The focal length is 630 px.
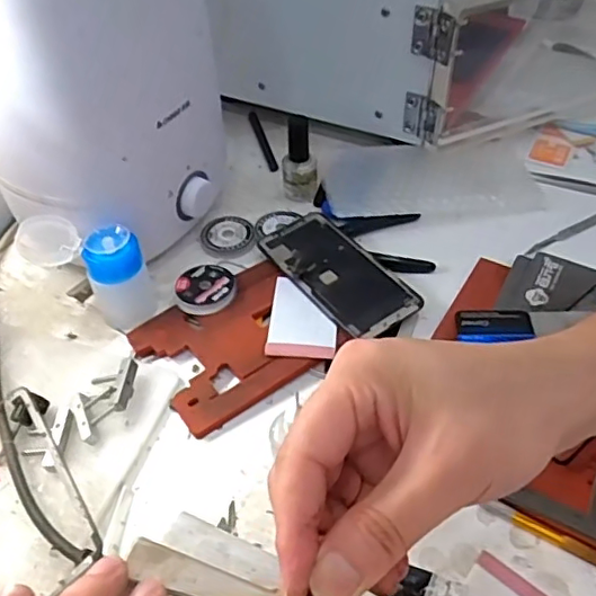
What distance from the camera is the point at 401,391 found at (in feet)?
0.71

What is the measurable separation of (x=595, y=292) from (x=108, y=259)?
36.0cm

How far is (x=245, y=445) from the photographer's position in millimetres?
412

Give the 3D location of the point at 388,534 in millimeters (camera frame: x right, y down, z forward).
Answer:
(29, 76, 202)

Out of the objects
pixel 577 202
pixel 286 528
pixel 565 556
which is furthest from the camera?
pixel 577 202

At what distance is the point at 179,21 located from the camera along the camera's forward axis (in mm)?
422

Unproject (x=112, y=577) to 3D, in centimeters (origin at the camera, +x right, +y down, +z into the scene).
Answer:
(-5.9, 8.9, 20.0)

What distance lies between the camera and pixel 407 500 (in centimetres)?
20.3

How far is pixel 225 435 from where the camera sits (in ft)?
1.38

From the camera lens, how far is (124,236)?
0.45 m

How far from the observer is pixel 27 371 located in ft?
1.48

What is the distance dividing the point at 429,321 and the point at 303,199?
7.00 inches

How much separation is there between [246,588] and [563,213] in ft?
1.51

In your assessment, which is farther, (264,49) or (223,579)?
(264,49)

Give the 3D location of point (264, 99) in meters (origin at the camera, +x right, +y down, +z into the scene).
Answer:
(-0.035, -0.203, 0.643)

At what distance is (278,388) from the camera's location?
43.9cm

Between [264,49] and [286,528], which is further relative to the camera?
[264,49]

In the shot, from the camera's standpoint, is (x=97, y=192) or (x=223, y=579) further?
(x=97, y=192)

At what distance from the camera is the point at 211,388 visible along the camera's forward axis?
1.430 ft

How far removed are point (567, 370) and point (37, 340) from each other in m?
0.38

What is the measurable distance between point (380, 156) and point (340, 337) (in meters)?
0.21

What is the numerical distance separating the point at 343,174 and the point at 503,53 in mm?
291

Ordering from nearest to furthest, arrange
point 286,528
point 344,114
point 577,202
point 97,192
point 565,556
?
point 286,528 < point 565,556 < point 97,192 < point 577,202 < point 344,114
